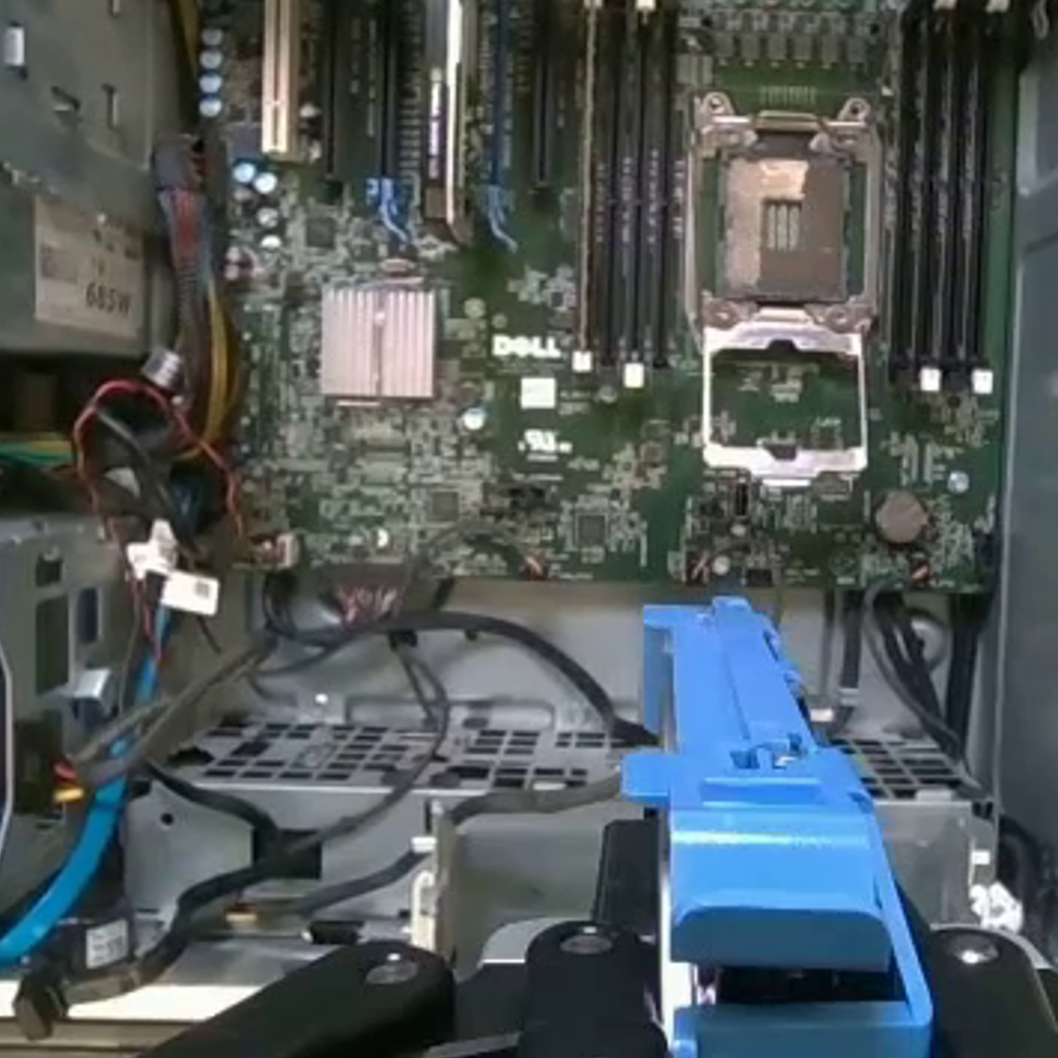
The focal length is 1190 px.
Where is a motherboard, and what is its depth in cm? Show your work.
Location: (621, 126)
Endpoints: (225, 168), (1011, 200)
Span in pixels = sqrt((1011 - 225)**2 + (200 - 168)**2) = 787 px
Physical span ~ 30.9 cm
Depth = focal length * physical span / span in pixels = 1190 * 30.9 / 787 = 46.7 cm
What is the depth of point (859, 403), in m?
0.47
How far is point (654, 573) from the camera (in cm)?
47.7
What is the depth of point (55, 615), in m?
0.37
